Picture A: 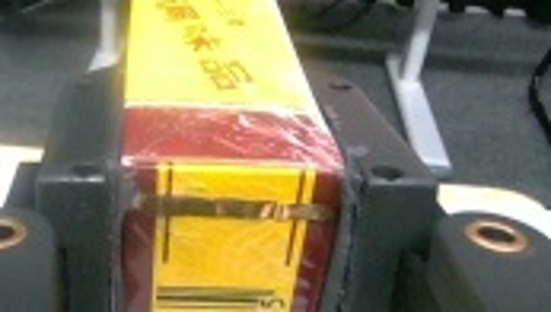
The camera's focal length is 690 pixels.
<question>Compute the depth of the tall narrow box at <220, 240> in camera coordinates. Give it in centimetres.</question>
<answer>7.2</answer>
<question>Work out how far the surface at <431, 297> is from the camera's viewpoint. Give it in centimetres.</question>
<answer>7.7</answer>
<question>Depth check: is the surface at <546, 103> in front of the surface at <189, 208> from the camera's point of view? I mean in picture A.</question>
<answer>No.</answer>
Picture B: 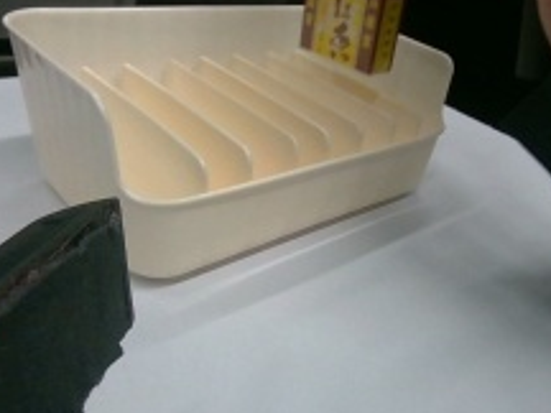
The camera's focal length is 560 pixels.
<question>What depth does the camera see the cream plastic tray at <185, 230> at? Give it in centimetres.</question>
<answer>25.2</answer>
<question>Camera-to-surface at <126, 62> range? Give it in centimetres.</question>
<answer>33.9</answer>
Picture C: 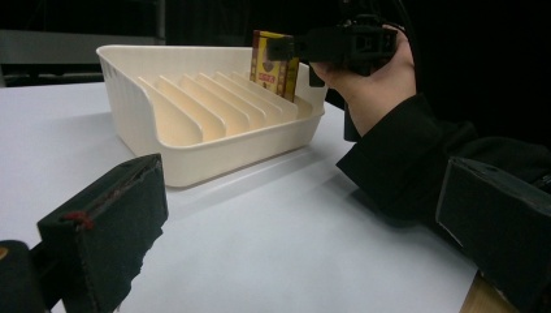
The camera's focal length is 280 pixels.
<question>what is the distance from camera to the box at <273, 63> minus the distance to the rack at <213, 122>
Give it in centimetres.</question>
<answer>8.1</answer>
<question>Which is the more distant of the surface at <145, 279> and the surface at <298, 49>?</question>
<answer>surface at <298, 49></answer>
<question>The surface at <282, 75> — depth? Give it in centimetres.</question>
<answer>34.1</answer>
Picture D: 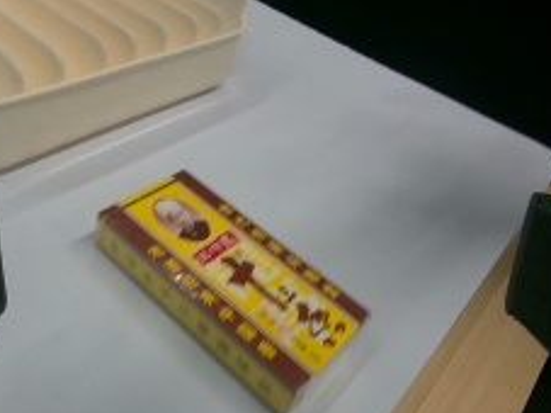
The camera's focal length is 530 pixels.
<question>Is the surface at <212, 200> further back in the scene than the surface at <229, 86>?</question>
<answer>No.</answer>
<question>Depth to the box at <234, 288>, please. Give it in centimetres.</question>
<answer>23.0</answer>
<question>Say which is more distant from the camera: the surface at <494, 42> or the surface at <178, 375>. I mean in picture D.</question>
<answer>surface at <494, 42></answer>
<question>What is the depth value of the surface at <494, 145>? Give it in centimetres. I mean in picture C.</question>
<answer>23.1</answer>
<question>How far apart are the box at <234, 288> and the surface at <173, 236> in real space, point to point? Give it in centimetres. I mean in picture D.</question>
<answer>3.8</answer>
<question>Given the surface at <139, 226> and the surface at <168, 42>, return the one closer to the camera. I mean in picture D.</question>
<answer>surface at <139, 226></answer>
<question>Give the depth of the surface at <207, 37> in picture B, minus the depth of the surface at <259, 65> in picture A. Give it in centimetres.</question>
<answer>28.5</answer>
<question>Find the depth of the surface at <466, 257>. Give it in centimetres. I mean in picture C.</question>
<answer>26.2</answer>
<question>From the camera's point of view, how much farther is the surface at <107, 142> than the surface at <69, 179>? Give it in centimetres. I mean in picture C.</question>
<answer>5.6</answer>
